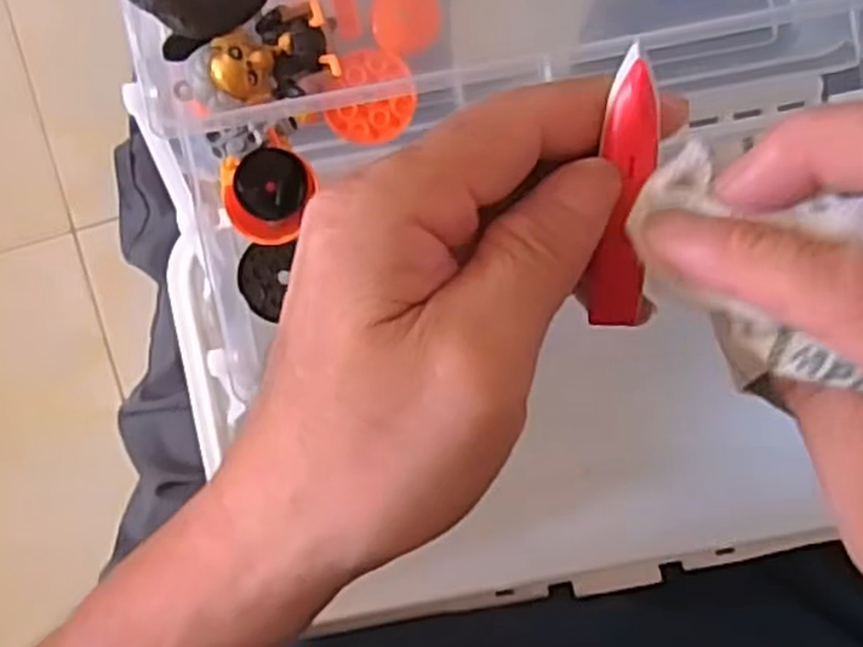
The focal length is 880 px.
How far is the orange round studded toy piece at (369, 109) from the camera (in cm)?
29.3
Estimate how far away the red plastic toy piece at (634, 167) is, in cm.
23.2
